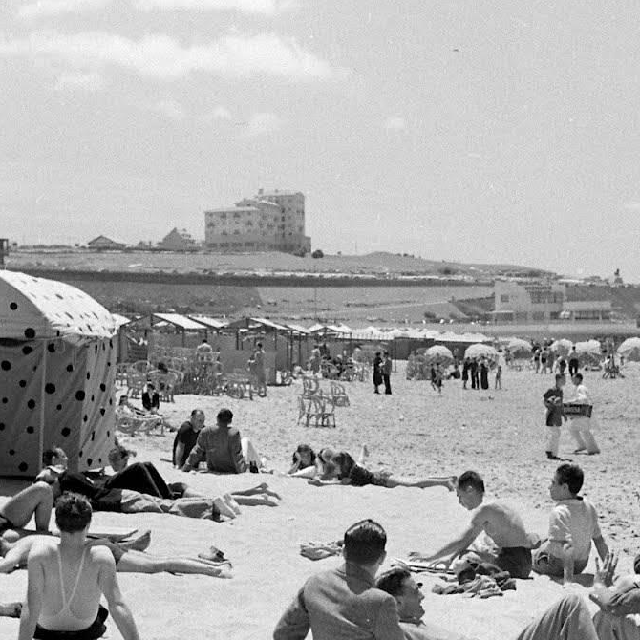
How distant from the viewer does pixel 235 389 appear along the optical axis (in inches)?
995

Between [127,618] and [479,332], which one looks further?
[479,332]

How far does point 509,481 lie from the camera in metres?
13.5

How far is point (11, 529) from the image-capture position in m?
7.80

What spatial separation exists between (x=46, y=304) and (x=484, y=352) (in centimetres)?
3235

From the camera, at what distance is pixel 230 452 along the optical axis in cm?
1218

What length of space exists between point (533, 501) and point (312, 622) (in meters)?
7.66

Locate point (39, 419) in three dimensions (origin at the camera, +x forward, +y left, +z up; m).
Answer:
(11.51, 2.54, -0.91)

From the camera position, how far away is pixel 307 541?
8793 millimetres

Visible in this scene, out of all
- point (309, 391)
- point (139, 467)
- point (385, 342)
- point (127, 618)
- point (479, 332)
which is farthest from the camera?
point (479, 332)

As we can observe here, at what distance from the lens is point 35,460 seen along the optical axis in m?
11.6

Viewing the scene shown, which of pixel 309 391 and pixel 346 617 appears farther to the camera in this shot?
pixel 309 391

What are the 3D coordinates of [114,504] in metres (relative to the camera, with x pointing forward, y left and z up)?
(9.40, 1.54, -1.38)

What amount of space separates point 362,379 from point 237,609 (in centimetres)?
2913

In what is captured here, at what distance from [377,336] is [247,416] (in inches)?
1242

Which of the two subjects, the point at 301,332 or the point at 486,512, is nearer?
the point at 486,512

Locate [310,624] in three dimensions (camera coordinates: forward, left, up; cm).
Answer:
(456, 3, -111)

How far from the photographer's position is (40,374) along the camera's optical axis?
11.5 m

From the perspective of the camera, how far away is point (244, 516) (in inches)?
385

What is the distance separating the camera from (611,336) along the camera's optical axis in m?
75.3

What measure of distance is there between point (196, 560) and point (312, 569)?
0.81 m

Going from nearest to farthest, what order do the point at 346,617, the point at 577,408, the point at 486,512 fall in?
the point at 346,617 < the point at 486,512 < the point at 577,408

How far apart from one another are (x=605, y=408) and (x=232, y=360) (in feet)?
30.0
